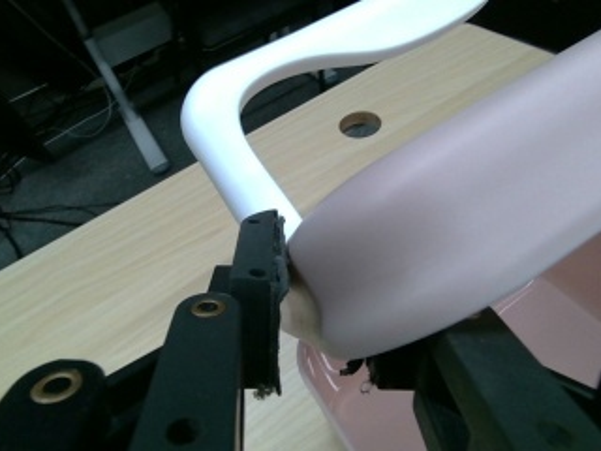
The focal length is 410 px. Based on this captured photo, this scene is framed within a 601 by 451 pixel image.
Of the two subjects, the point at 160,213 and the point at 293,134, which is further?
the point at 293,134

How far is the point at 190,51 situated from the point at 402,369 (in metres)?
1.262

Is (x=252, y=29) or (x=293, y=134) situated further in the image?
(x=252, y=29)

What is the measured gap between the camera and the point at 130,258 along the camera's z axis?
0.416m

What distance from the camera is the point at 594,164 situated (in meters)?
0.068

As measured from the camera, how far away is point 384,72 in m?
0.549

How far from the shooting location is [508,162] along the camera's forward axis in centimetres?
6.7

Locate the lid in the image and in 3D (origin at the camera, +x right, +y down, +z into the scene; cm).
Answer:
(479, 205), at (2.9, -0.3, 6.7)

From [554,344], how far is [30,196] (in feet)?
5.572

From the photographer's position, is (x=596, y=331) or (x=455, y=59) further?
(x=455, y=59)

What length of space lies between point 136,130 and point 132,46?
1.022 ft

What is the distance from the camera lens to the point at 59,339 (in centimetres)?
36.8

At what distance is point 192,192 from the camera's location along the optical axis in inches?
18.19

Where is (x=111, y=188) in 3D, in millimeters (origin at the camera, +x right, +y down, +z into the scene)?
(-687, -133, 1442)

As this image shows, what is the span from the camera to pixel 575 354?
11.79 inches

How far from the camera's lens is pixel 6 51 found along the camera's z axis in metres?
1.596

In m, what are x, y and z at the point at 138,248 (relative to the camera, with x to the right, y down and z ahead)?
(-0.172, 0.025, 0.421)
